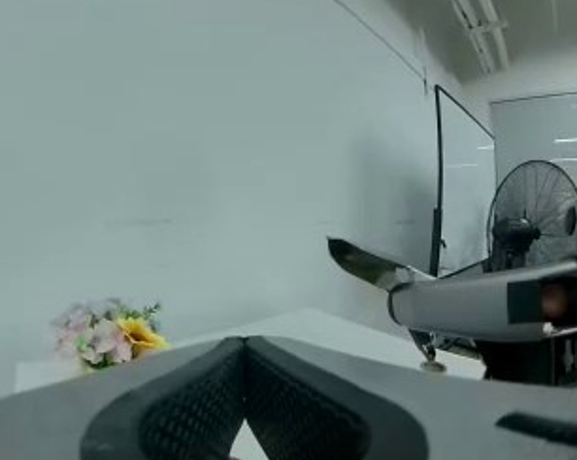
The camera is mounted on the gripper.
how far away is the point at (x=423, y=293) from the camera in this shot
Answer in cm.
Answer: 14.0
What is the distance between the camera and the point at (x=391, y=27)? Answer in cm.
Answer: 162.0
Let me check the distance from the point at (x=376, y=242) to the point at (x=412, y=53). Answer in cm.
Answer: 147.2
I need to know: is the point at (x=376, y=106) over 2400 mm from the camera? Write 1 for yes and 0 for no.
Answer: 0
